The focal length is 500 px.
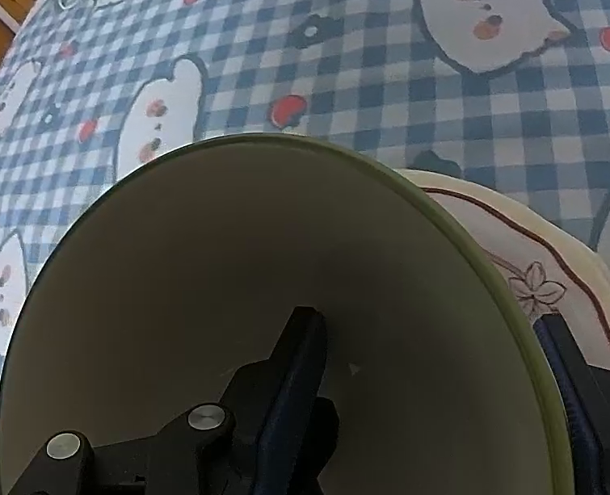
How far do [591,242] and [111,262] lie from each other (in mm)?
187

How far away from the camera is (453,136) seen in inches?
9.22

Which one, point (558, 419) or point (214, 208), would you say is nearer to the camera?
point (558, 419)

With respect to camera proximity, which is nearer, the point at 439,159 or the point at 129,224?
the point at 129,224

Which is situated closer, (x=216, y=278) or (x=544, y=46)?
(x=216, y=278)

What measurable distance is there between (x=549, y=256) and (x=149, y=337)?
0.406 feet

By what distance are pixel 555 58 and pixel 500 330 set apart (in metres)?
0.224

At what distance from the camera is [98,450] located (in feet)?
0.274

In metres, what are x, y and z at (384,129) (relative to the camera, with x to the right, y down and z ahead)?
(0.041, -0.061, 0.252)

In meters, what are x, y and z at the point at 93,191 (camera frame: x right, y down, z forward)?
(-0.154, -0.035, 0.335)

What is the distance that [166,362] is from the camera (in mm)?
134

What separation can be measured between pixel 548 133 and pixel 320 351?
0.557ft

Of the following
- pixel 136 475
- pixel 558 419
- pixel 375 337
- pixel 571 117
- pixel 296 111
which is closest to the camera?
pixel 558 419

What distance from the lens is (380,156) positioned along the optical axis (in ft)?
0.810

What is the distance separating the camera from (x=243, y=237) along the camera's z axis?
11.4cm

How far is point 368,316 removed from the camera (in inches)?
4.22

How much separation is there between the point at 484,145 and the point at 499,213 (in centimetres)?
8.0

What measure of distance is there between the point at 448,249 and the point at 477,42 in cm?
22.6

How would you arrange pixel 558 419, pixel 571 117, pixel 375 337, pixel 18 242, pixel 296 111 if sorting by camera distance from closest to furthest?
1. pixel 558 419
2. pixel 375 337
3. pixel 571 117
4. pixel 296 111
5. pixel 18 242

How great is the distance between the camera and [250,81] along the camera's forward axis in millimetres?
307

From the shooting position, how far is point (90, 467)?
77 millimetres

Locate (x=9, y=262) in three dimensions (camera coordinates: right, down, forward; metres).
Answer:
(-0.248, 0.019, 0.360)

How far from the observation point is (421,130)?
0.242m
